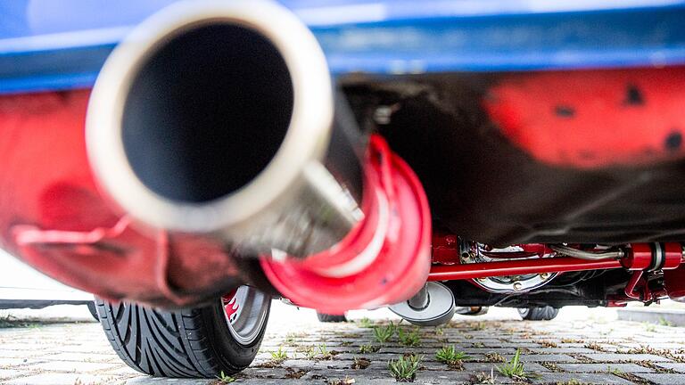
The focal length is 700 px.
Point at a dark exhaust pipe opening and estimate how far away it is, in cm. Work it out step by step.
Position in the image: (207, 113)
Endpoints: (150, 188), (264, 38)
Apparent size = √((264 − 150)² + (188 − 38)²) = 188 px
Real size ≈ 9.0 cm
Depth = focal length × real size / apparent size = 700 × 9.0 / 188 = 33.5 cm
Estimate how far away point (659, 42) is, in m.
0.329
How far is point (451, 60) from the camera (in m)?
0.331
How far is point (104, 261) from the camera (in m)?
0.360
